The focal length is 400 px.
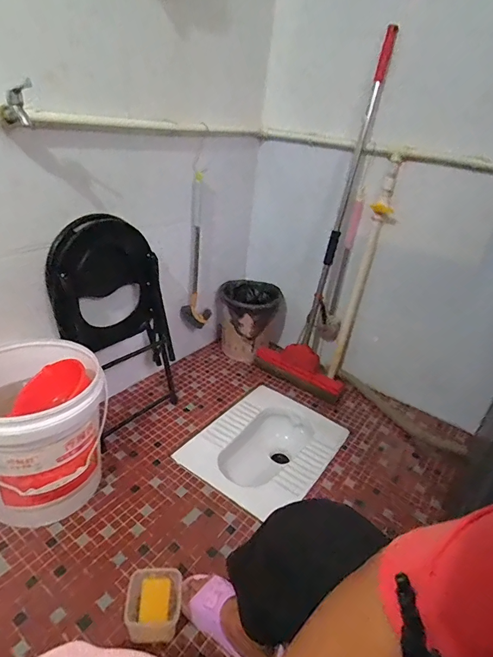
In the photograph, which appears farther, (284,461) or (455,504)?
(284,461)

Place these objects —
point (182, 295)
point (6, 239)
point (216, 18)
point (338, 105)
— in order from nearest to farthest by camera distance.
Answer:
point (6, 239) < point (216, 18) < point (338, 105) < point (182, 295)

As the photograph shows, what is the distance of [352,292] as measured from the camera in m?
1.476

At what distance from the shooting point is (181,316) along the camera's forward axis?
1605 millimetres

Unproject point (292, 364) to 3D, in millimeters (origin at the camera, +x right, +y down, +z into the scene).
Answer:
(176, 135, 1506)

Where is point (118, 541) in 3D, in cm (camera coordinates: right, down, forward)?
(-30.4, 50.4, 94.2)

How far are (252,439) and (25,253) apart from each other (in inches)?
36.44

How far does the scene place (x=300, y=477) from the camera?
1178 millimetres

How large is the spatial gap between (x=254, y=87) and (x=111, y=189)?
1.989 ft

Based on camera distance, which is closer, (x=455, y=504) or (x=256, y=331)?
(x=455, y=504)

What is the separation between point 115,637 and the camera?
30.39 inches

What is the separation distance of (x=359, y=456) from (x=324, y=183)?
2.867 feet

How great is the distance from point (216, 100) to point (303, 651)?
129.5 centimetres

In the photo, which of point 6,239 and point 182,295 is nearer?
point 6,239

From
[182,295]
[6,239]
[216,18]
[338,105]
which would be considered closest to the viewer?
[6,239]

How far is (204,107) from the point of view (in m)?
1.218

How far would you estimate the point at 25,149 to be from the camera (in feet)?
2.851

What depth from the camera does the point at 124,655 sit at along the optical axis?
0.571 m

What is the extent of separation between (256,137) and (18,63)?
793 mm

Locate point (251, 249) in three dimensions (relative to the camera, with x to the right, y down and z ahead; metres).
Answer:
(0.019, -0.327, 1.643)

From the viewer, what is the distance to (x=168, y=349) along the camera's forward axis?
1.327m

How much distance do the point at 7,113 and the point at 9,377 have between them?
0.599 metres

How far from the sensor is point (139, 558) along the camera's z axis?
0.901 meters
